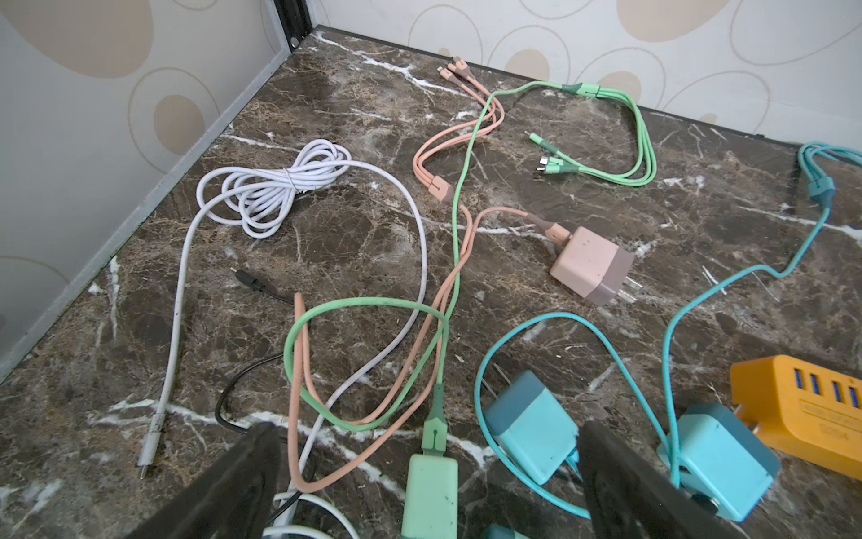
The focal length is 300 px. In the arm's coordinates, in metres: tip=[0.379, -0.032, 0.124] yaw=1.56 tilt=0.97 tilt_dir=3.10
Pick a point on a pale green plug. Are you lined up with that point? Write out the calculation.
Pale green plug: pixel (429, 494)
Spot straight below the gripper: (414, 447)
Error right in the image ≈ 0.007 m
Error up in the image ≈ -0.020 m
Image right, in the arm's axes = (cos(yaw), sin(yaw)) = (cos(1.56), sin(1.56)) = (0.011, 1.000)
Image up, in the arm's axes = (-sin(yaw), cos(yaw)) = (-1.000, 0.011)
Move = error right × image right + error up × image up = 0.007 × (0.011, 1.000) + (-0.020) × (-1.000, 0.011) = (0.020, 0.007) m
Goal = tip + move = (0.379, -0.032) + (0.020, 0.007) = (0.399, -0.025) m
Length of the move = √(0.020² + 0.007²) = 0.021 m
Lined up (within 0.02 m)? 0.021 ≥ 0.02, so no
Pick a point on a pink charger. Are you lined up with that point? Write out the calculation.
Pink charger: pixel (593, 266)
Spot straight below the gripper: (414, 447)
Error right in the image ≈ 0.131 m
Error up in the image ≈ 0.109 m
Image right, in the arm's axes = (cos(yaw), sin(yaw)) = (cos(1.56), sin(1.56)) = (0.011, 1.000)
Image up, in the arm's axes = (-sin(yaw), cos(yaw)) = (-1.000, 0.011)
Move = error right × image right + error up × image up = 0.131 × (0.011, 1.000) + 0.109 × (-1.000, 0.011) = (-0.108, 0.132) m
Goal = tip + move = (0.379, -0.032) + (-0.108, 0.132) = (0.271, 0.100) m
Length of the move = √((-0.108)² + 0.132²) = 0.171 m
Lined up (within 0.02 m)? 0.171 ≥ 0.02, so no
